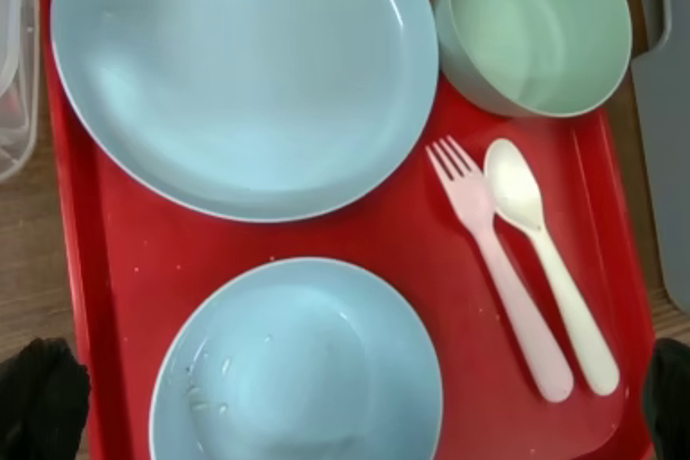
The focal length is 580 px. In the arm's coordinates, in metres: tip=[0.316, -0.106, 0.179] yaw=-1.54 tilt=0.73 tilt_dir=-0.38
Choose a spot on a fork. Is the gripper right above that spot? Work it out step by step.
Fork: pixel (459, 171)
Going straight down, the gripper lands at: (226, 315)
Error right in the picture: about 0.121 m
Error up in the picture: about 0.075 m
Picture right, in the arm's axes = (cos(yaw), sin(yaw)) = (cos(-1.54), sin(-1.54)) = (0.031, -1.000)
Picture up, in the arm's axes = (-sin(yaw), cos(yaw)) = (1.000, 0.031)
Move = error right * picture right + error up * picture up = 0.121 * (0.031, -1.000) + 0.075 * (1.000, 0.031) = (0.079, -0.119) m
Target = tip + move = (0.316, -0.106) + (0.079, -0.119) = (0.395, -0.225) m
Length of the move = sqrt(0.079^2 + (-0.119)^2) = 0.143 m
Lined up (within 0.02 m)? 0.143 >= 0.02, so no
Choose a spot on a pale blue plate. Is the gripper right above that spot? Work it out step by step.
Pale blue plate: pixel (247, 35)
Going straight down, the gripper lands at: (226, 315)
Error right in the picture: about 0.003 m
Error up in the picture: about 0.138 m
Picture right, in the arm's axes = (cos(yaw), sin(yaw)) = (cos(-1.54), sin(-1.54)) = (0.031, -1.000)
Picture up, in the arm's axes = (-sin(yaw), cos(yaw)) = (1.000, 0.031)
Move = error right * picture right + error up * picture up = 0.003 * (0.031, -1.000) + 0.138 * (1.000, 0.031) = (0.138, 0.001) m
Target = tip + move = (0.316, -0.106) + (0.138, 0.001) = (0.454, -0.105) m
Length of the move = sqrt(0.138^2 + 0.001^2) = 0.138 m
Lined up (within 0.02 m)? 0.138 >= 0.02, so no
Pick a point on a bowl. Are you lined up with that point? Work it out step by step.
Bowl: pixel (530, 6)
Going straight down, the gripper lands at: (226, 315)
Error right in the picture: about 0.176 m
Error up in the picture: about 0.185 m
Picture right, in the arm's axes = (cos(yaw), sin(yaw)) = (cos(-1.54), sin(-1.54)) = (0.031, -1.000)
Picture up, in the arm's axes = (-sin(yaw), cos(yaw)) = (1.000, 0.031)
Move = error right * picture right + error up * picture up = 0.176 * (0.031, -1.000) + 0.185 * (1.000, 0.031) = (0.190, -0.170) m
Target = tip + move = (0.316, -0.106) + (0.190, -0.170) = (0.506, -0.276) m
Length of the move = sqrt(0.190^2 + (-0.170)^2) = 0.255 m
Lined up (within 0.02 m)? 0.255 >= 0.02, so no
